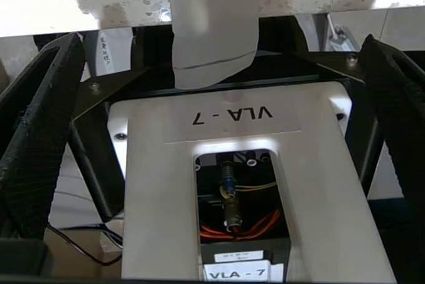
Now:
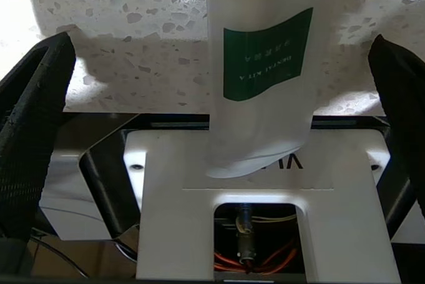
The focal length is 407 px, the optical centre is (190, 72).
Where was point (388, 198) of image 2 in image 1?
[359, 155]
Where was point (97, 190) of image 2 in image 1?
[85, 166]
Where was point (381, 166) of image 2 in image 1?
[345, 114]
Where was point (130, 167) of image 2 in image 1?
[114, 137]
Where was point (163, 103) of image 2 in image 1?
[132, 14]
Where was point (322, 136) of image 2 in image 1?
[289, 89]
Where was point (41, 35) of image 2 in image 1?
out of view
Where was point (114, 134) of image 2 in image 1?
[98, 106]
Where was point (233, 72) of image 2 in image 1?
out of view
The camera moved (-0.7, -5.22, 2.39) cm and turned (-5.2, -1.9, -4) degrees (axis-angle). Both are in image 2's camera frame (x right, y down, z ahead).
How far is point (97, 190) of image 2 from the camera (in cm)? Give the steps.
Match in image 1: (85, 166)
Lens distortion: small
Corrected for the turn = (85, 166) rotated by (5.2, 1.9, 4) degrees = (96, 120)
Parallax in y = 120 - 190 = -70 px
Pixels from centre = 120 - 72 = 48 px
Depth = (focal length × move down - pixels from centre × move ahead) / parallax = (407 × (-5.22) - 48 × 2.39) / (-70) = (-2124.54 - 114.72) / (-70) = -2239.26 / (-70) = 32.0 cm
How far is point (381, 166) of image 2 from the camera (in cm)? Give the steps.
Match in image 1: (345, 114)
Lens distortion: small
Corrected for the turn = (345, 114) rotated by (5.2, 1.9, 4) degrees = (358, 88)
Parallax in y = 88 - 166 = -78 px
Pixels from centre = 88 - 72 = 16 px
Depth = (focal length × move down - pixels from centre × move ahead) / parallax = (407 × (-5.22) - 16 × 2.39) / (-78) = (-2124.54 - 38.24) / (-78) = -2162.78 / (-78) = 27.7 cm
